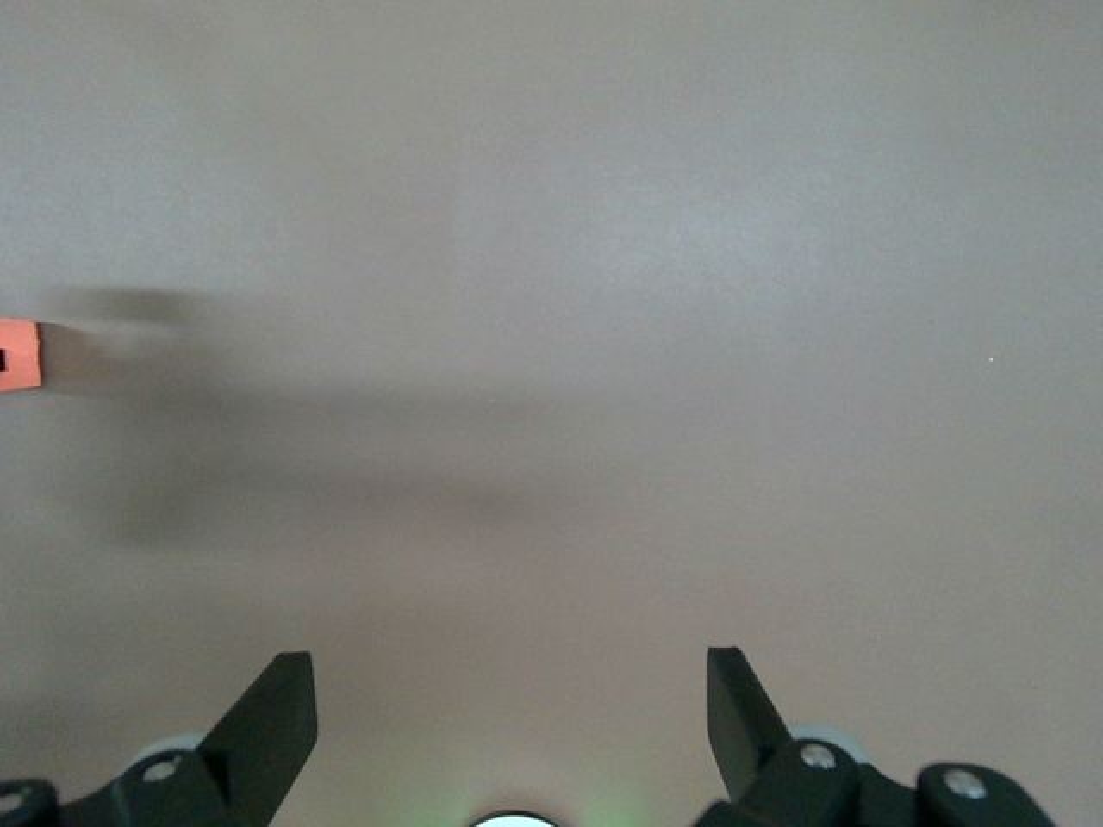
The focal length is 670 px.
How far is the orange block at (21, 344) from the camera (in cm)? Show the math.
Physical size ~ 6.5 cm
Endpoints: (21, 321), (21, 388)
Size in the image = 388 - 321 = 67 px
Distance = focal length * physical size / size in the image = 670 * 6.5 / 67 = 65.0 cm
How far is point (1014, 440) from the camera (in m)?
0.624
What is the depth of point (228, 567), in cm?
69.2
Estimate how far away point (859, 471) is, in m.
0.637
